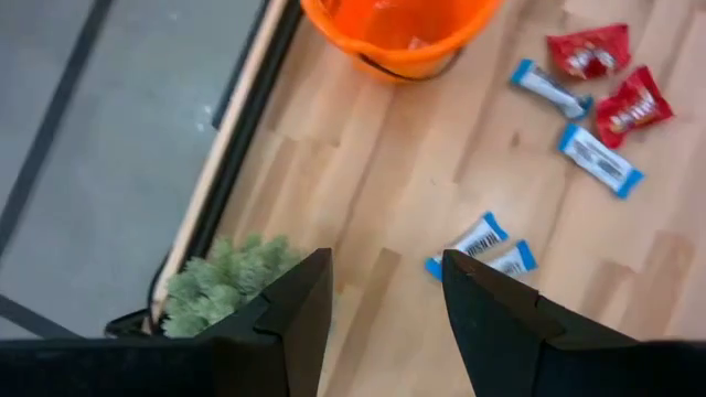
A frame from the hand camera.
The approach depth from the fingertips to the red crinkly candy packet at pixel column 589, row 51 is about 30.4 cm.
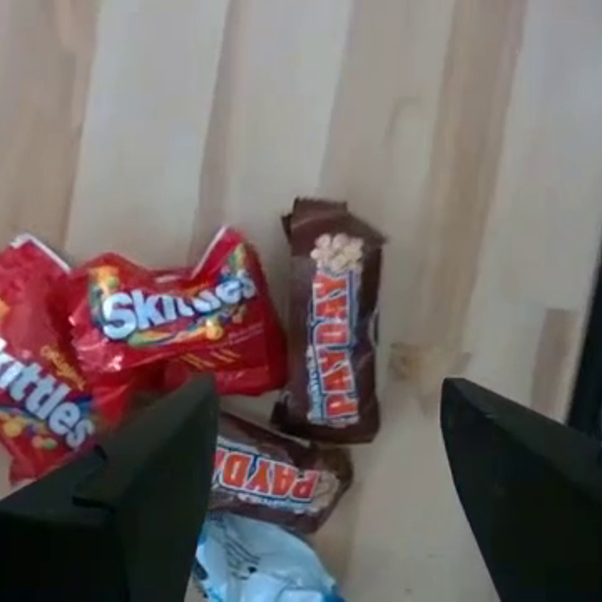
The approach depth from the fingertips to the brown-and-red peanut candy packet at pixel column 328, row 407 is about 8.3 cm.
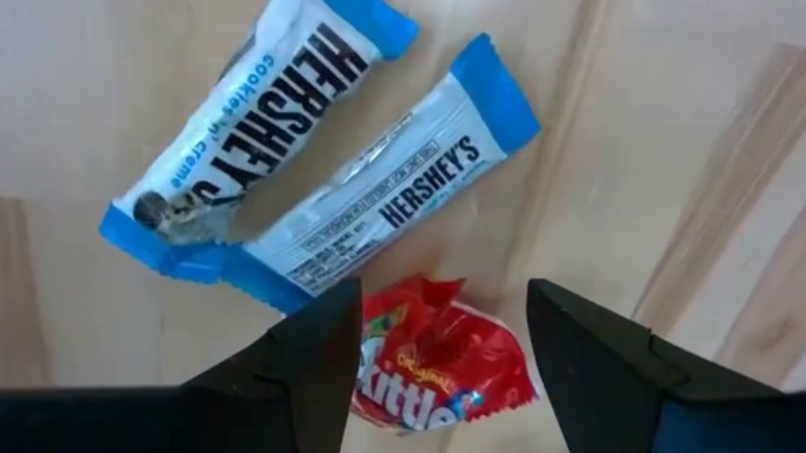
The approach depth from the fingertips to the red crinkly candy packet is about 1.4 cm.
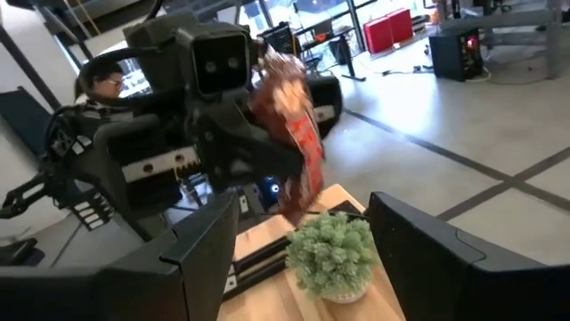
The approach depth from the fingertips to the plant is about 25.5 cm.
